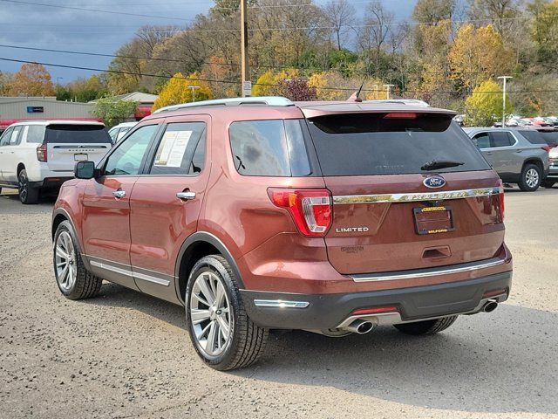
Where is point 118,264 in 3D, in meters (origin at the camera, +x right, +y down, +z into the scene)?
(-1.39, 0.48, 5.89)

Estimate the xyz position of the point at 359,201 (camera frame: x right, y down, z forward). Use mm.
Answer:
(492, -50, 4145)

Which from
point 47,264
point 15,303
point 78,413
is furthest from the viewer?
point 47,264

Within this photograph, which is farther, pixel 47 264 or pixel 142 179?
pixel 47 264

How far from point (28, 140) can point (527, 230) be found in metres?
11.4

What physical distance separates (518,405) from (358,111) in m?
2.08

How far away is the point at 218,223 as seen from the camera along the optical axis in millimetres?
4578

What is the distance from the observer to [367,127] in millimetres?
4473

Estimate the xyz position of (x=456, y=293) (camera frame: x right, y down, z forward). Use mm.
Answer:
(1140, 540, 4367)

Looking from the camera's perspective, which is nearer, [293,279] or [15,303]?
[293,279]

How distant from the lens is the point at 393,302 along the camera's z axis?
416cm

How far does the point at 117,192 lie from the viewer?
587 centimetres

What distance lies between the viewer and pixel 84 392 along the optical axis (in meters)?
4.36

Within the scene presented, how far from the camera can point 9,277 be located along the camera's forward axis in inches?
314

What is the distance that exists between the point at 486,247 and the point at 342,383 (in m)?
1.34

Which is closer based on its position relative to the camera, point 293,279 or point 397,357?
point 293,279

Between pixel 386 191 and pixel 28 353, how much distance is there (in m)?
2.96

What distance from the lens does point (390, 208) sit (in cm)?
423

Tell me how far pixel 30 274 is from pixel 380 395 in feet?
17.4

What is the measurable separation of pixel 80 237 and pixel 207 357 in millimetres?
2373

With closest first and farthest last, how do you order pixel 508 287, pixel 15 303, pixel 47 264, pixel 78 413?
pixel 78 413 → pixel 508 287 → pixel 15 303 → pixel 47 264

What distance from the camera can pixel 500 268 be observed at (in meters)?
4.66

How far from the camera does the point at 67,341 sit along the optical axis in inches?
214
